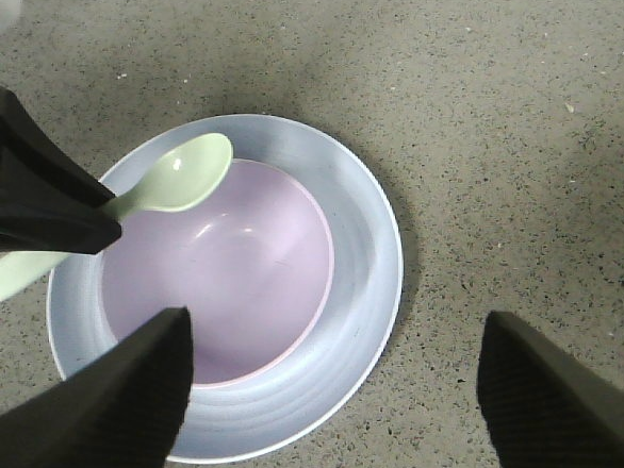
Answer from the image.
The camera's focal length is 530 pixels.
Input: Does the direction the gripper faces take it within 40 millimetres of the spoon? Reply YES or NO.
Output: NO
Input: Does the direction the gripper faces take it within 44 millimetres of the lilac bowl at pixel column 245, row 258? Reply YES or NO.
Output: NO
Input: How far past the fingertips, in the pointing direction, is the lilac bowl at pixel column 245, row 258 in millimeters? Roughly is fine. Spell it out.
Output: Two hundred sixteen millimetres
